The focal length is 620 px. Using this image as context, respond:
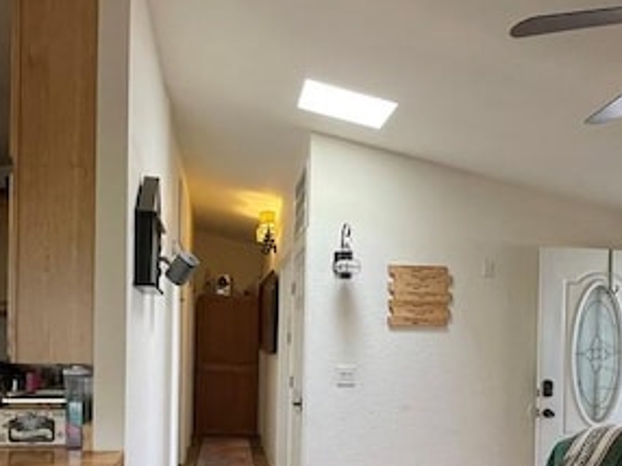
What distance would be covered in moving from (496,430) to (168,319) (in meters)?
2.43

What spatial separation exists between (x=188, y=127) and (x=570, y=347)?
3.09m

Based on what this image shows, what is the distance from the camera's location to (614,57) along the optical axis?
8.71ft

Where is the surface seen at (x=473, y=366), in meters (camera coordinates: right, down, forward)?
(1.14, 0.95, 4.20)

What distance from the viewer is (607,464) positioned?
2394 millimetres

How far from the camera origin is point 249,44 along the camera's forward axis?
3.21 metres

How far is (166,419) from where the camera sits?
4173 millimetres

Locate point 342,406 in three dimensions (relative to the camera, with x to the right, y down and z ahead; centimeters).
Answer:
(22, 118, 405)

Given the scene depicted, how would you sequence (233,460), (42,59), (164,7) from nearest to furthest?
(42,59) → (164,7) → (233,460)

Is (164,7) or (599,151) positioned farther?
(599,151)

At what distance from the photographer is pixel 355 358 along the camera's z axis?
13.5 ft

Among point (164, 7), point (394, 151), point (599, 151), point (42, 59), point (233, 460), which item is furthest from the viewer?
point (233, 460)

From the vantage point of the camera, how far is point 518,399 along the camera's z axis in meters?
4.19

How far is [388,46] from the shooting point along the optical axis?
2948 mm

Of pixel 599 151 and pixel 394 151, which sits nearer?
pixel 599 151

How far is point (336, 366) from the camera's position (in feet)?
13.4

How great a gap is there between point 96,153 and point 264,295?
17.3 feet

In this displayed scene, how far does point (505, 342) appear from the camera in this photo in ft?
14.0

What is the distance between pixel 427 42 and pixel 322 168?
1563 millimetres

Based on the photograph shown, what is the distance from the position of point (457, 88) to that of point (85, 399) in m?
2.28

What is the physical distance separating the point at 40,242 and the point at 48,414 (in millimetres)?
638

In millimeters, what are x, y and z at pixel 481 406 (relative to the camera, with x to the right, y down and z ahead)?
(1201, 1220, 4159)

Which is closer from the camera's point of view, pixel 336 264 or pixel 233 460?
pixel 336 264
